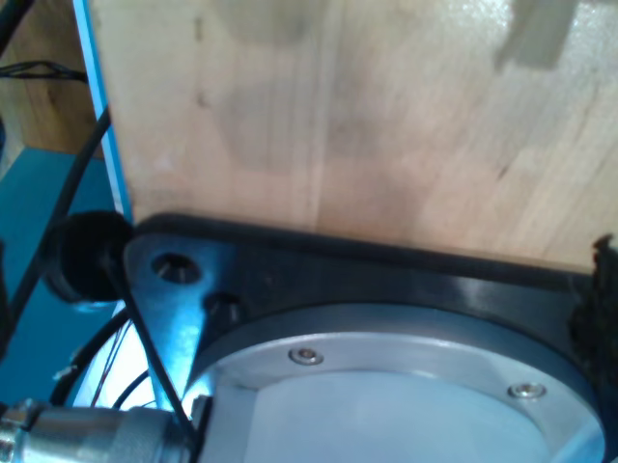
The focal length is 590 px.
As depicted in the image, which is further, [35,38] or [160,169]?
[35,38]

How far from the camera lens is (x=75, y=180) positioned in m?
0.247

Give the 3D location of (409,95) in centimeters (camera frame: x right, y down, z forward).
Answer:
(1.7, -2.3, 9.8)

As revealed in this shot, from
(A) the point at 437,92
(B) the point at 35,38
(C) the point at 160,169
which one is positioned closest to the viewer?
(A) the point at 437,92

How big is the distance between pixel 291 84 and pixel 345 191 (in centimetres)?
2.6

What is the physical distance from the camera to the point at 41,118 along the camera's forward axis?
3.648 feet

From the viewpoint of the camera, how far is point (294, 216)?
12.3 cm

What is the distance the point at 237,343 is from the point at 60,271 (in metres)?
0.044

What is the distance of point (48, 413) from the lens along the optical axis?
155mm

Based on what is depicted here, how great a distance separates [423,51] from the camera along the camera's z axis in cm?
9.2

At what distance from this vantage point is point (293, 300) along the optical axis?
138 mm

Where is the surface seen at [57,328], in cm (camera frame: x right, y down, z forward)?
(-45.5, 17.0, 108.3)

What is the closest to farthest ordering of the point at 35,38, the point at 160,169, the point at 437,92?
the point at 437,92 → the point at 160,169 → the point at 35,38

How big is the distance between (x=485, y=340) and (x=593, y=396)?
0.038 m

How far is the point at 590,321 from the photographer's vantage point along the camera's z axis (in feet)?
0.427

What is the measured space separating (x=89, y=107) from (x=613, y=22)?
42.95 inches

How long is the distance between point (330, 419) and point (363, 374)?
13 mm

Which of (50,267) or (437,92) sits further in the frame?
(50,267)

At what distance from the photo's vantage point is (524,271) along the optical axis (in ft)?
0.407

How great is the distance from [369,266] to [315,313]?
20 mm

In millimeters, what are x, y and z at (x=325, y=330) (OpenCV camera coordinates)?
(4, 22, 134)

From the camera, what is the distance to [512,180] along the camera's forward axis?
0.357 feet
